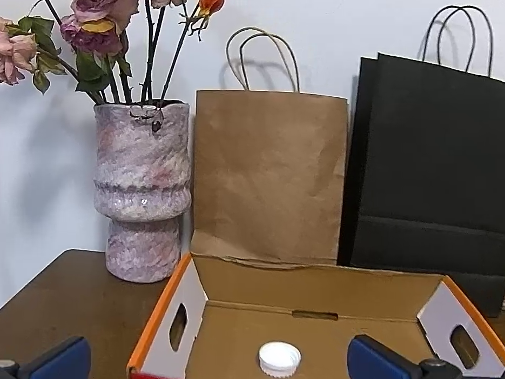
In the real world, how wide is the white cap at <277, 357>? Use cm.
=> 4.2 cm
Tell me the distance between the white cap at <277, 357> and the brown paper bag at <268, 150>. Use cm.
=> 26.6 cm
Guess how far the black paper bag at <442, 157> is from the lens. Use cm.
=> 43.8 cm
